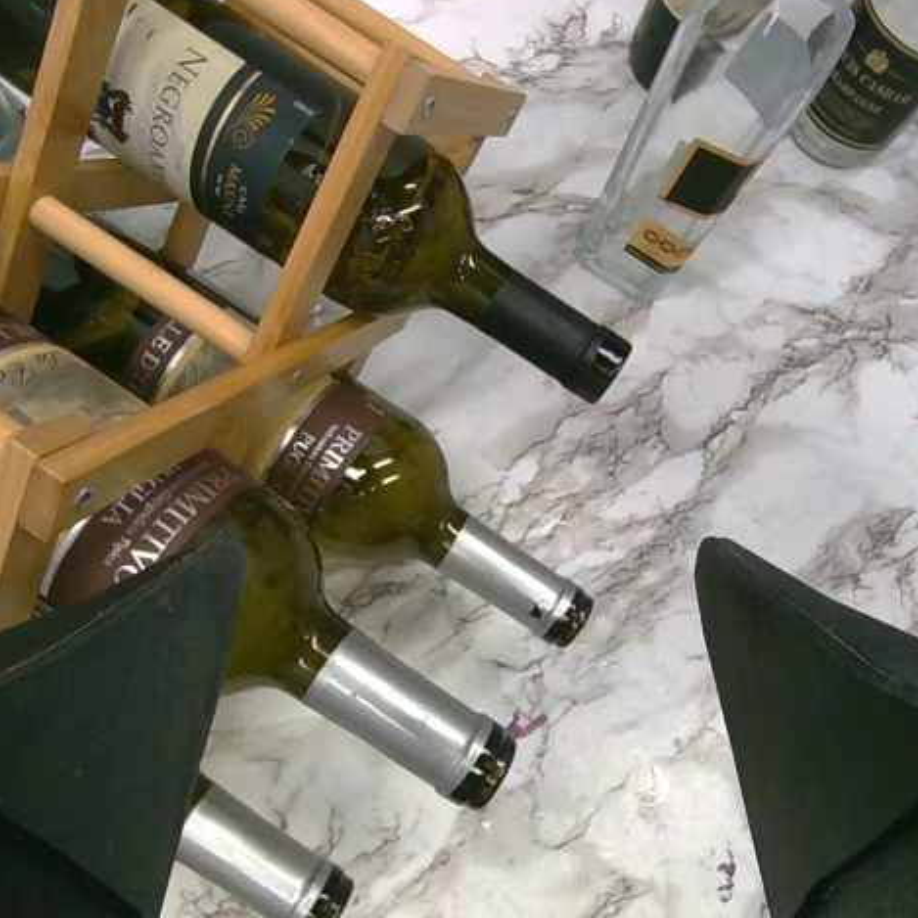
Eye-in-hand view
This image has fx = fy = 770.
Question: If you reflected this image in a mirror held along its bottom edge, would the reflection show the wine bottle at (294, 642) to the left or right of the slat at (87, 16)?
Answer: right

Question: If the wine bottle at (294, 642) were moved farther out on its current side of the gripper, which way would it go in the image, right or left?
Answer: left

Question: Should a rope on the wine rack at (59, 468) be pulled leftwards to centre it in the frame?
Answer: no

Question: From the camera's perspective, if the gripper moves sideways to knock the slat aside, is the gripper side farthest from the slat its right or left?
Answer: right

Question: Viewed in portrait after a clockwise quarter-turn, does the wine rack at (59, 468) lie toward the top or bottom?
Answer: top

